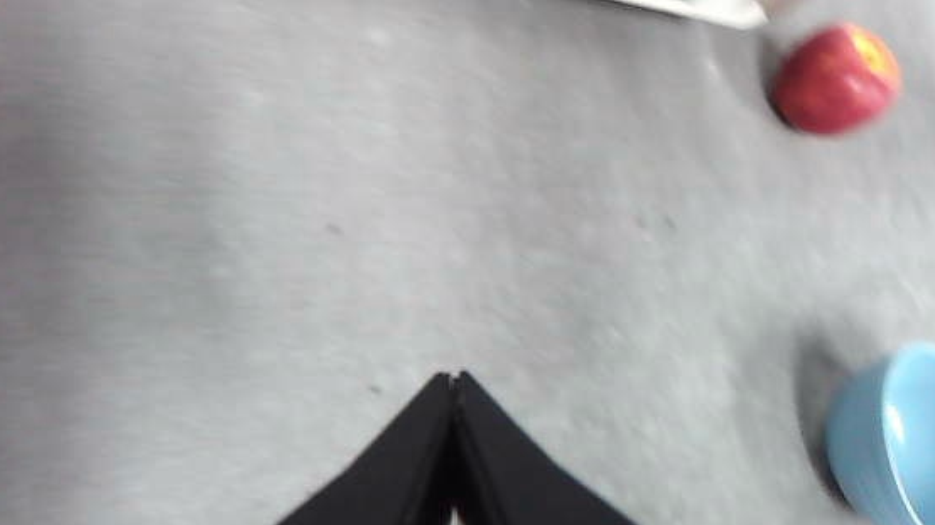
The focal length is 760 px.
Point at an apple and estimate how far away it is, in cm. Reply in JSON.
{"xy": [836, 76], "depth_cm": 50.4}
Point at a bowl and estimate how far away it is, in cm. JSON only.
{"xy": [908, 449], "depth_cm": 49.0}
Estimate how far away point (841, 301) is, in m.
0.526
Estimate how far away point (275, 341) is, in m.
0.313
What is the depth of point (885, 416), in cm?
42.0
